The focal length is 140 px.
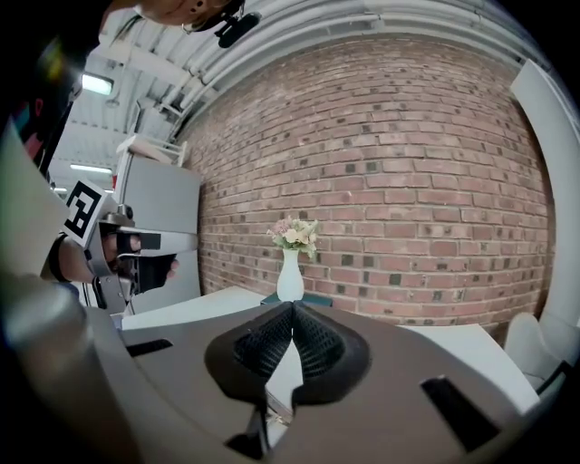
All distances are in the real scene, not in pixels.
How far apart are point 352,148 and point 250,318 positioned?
641 millimetres

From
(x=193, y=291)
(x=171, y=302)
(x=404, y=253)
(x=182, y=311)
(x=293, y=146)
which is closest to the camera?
(x=404, y=253)

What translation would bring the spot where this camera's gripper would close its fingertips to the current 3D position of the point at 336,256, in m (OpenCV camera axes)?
(0.182, 0.031, 0.417)

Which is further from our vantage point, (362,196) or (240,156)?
(240,156)

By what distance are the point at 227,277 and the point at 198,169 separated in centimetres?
105.2

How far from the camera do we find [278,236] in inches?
18.25

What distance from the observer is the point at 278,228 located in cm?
46.9

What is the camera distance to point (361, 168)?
472mm

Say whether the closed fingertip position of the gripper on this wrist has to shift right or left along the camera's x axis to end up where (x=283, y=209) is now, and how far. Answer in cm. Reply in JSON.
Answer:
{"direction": "left", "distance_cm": 3.6}

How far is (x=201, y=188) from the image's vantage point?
1.019 metres

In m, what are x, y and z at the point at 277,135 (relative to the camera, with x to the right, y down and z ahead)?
(-0.080, -0.545, 0.651)

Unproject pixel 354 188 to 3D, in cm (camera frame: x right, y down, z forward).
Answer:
(24.1, -17.8, 48.7)

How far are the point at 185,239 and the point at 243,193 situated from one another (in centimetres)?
67.0

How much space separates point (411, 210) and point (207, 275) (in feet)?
4.294

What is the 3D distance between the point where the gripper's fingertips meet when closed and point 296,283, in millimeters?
399

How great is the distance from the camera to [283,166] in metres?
0.634

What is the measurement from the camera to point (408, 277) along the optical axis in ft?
1.303

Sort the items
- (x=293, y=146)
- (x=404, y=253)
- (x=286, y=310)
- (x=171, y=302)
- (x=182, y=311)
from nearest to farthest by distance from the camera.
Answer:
(x=286, y=310), (x=404, y=253), (x=182, y=311), (x=293, y=146), (x=171, y=302)

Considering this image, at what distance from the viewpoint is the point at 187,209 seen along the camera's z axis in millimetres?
840

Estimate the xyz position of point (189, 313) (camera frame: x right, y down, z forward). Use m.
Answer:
(-0.433, 0.331, 0.452)

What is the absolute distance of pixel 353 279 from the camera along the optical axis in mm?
490

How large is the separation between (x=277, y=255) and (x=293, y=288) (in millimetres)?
211

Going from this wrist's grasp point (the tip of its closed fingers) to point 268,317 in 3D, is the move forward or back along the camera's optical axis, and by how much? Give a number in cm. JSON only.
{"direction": "back", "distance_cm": 2.9}

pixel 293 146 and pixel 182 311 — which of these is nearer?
pixel 182 311

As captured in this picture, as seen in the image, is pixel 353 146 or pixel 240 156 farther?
pixel 240 156

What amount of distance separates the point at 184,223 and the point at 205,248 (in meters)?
0.256

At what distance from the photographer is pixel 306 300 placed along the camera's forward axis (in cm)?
51.7
